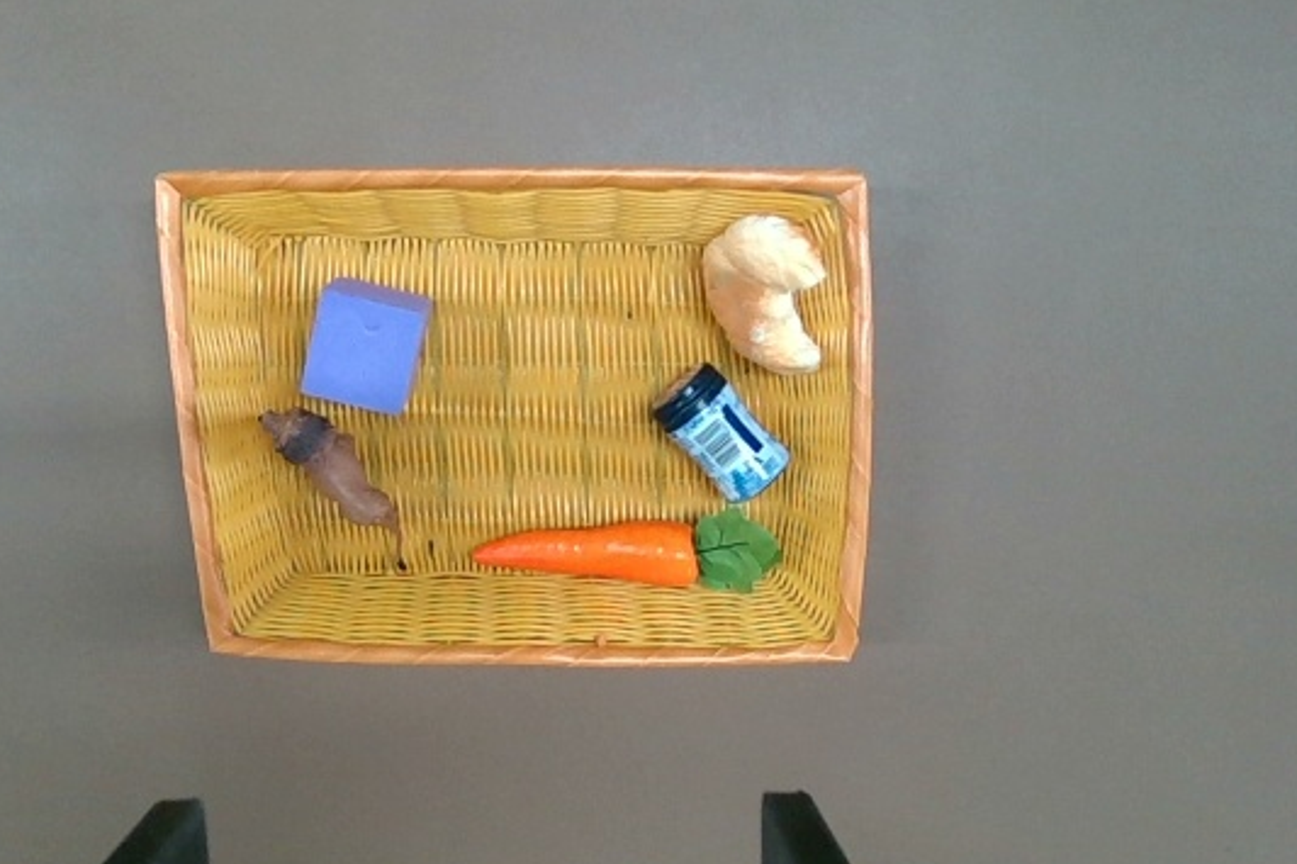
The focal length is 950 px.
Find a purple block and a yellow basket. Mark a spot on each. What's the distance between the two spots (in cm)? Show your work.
Purple block: pixel (368, 327), depth ~ 52.7 cm
Yellow basket: pixel (558, 273), depth ~ 58.0 cm
Gap across the image ~ 11.4 cm
Depth gap = 58.0 - 52.7 = 5.3 cm
Straight-line distance = sqrt(gap across the image**2 + depth gap**2) = sqrt(11.4**2 + 5.3**2) = 12.6 cm
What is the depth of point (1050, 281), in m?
0.578
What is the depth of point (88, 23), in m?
0.562
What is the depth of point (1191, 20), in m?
0.547
